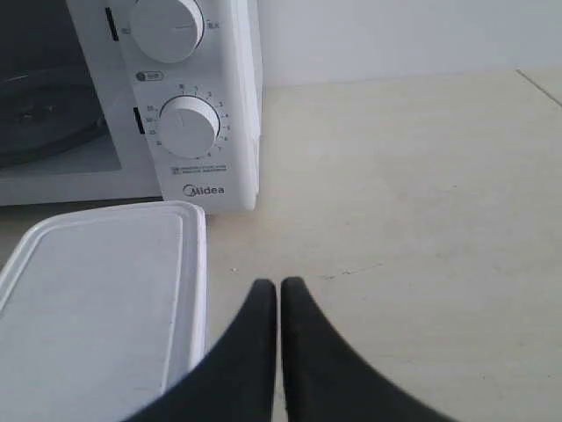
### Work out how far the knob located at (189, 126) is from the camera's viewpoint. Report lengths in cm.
32.5

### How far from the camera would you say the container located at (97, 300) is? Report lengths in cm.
27.2

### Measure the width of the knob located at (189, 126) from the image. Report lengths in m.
0.045

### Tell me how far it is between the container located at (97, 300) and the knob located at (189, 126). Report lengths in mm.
136

